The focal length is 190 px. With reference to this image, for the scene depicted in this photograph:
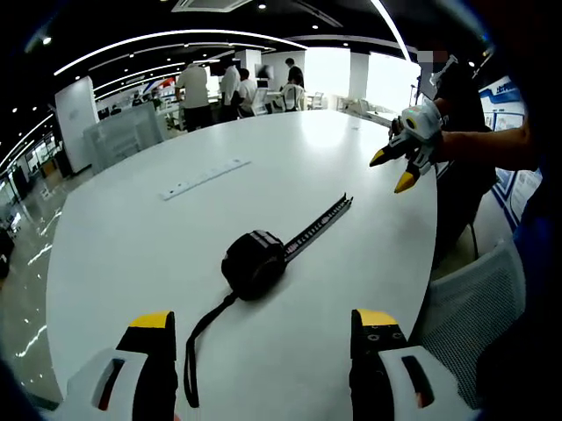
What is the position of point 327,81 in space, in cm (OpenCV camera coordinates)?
(171.0, -417.5, 419.9)

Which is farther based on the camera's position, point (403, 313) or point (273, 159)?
point (273, 159)

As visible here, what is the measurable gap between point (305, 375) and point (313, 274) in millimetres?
153

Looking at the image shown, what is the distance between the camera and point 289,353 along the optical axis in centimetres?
18.9

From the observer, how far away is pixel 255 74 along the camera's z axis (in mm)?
3580

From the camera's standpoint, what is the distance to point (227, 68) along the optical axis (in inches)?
95.36

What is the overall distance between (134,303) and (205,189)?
320 millimetres

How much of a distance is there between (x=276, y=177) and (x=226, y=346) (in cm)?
41.0

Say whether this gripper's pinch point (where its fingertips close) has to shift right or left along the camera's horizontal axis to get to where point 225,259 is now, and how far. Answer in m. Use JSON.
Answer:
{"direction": "left", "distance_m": 0.059}

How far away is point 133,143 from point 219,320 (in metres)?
1.00

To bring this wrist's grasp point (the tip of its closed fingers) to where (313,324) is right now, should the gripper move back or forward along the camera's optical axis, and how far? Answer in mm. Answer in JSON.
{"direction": "forward", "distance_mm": 103}

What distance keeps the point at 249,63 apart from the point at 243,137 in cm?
497.7

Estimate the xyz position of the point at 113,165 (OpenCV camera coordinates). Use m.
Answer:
(-0.791, -0.287, 0.670)

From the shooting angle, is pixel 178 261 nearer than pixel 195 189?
Yes

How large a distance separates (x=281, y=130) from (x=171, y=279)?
2.777 ft

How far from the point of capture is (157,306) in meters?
0.23

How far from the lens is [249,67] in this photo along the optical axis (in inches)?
148.81

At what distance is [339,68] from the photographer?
148.92 inches

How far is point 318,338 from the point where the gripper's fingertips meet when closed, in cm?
14.0

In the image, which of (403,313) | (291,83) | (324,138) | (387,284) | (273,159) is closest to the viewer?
(403,313)

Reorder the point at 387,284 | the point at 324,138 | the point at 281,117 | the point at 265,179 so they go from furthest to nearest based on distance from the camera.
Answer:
the point at 281,117 > the point at 324,138 > the point at 265,179 > the point at 387,284

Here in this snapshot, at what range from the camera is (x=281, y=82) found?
16.127 feet

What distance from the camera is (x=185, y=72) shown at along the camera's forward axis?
6.924 feet

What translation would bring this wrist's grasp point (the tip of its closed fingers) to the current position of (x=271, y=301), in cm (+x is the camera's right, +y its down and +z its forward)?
(-0.1, 5.2, 13.0)

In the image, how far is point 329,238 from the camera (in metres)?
0.33

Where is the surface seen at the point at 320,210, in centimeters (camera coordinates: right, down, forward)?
(10.6, -2.4, 39.0)

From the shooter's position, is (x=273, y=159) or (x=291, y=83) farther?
(x=291, y=83)
